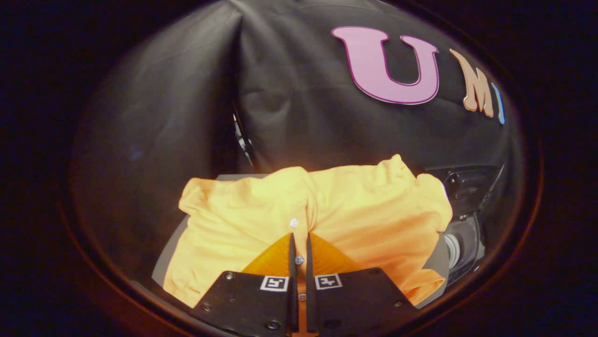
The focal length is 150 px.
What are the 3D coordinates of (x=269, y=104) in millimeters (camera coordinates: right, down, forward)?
(-83, -212, 355)

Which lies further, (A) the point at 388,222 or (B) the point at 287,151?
(B) the point at 287,151

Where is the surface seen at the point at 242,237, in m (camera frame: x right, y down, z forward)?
(-0.063, 0.076, 0.143)

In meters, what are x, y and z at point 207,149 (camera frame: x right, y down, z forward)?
(-0.215, -0.067, 0.298)

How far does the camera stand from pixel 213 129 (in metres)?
0.299

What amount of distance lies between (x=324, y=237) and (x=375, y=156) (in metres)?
0.399

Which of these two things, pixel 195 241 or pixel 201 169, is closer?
pixel 195 241

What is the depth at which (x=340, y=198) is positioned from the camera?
0.168 m

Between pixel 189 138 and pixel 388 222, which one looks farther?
pixel 189 138

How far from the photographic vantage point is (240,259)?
11.8cm

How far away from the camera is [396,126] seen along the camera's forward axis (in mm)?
351

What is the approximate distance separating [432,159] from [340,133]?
35.1cm

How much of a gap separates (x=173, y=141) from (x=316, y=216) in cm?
31.2

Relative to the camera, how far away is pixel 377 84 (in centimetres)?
28.0

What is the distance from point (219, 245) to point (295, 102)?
387mm

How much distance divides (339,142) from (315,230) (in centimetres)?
35.6

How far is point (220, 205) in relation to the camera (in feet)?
0.586

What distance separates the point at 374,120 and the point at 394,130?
7.2 centimetres

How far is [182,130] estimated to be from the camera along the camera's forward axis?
0.232 meters

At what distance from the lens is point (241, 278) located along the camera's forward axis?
0.059 m

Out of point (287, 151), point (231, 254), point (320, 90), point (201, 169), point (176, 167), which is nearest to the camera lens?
point (231, 254)

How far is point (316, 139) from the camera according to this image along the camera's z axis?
1.453 feet

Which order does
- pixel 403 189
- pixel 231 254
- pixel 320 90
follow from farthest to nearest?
pixel 320 90
pixel 403 189
pixel 231 254
